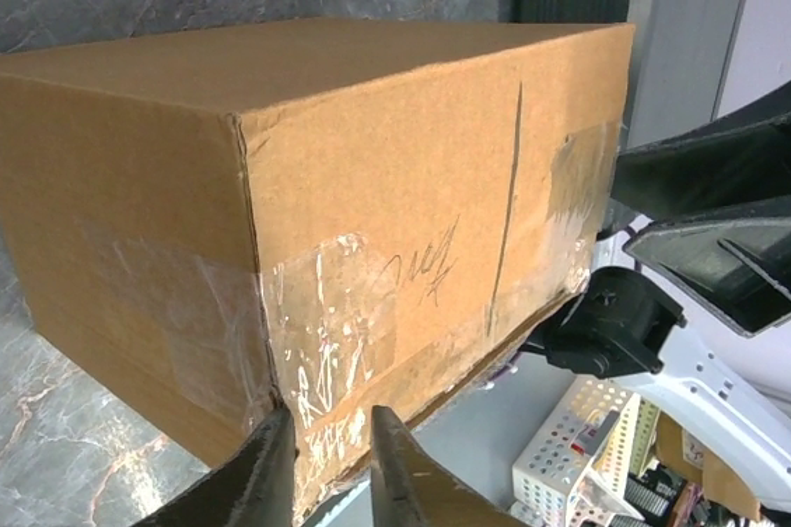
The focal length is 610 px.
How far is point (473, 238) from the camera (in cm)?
19.0
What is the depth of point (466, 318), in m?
0.206
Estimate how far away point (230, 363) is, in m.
0.153
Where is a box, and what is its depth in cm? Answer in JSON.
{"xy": [300, 195], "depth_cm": 13.0}
